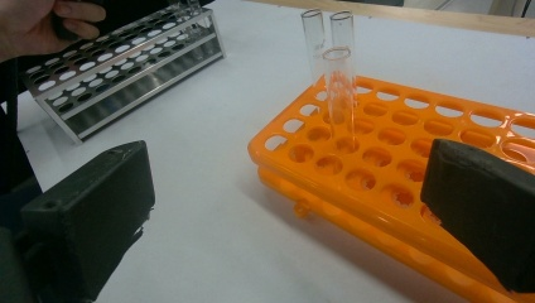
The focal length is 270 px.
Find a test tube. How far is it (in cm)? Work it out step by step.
Location: (337, 59)
Edge pixels: (329, 98), (353, 96)
Apparent span = sqrt((353 - 329)**2 + (98 - 96)**2) = 24 px
Actual span ~ 1.4 cm
Depth = focal length * actual span / apparent span = 270 * 1.4 / 24 = 15.8 cm
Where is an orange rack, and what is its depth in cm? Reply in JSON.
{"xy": [351, 182], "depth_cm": 17.2}
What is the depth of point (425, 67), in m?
0.319
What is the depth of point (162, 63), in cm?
37.0
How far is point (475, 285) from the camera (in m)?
0.142
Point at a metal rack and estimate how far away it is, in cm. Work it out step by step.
Location: (119, 72)
Edge pixels: (109, 33), (149, 98)
Apparent span = sqrt((149 - 109)**2 + (98 - 33)**2) = 76 px
Actual span ~ 11.0 cm
Depth = focal length * actual span / apparent span = 270 * 11.0 / 76 = 39.1 cm
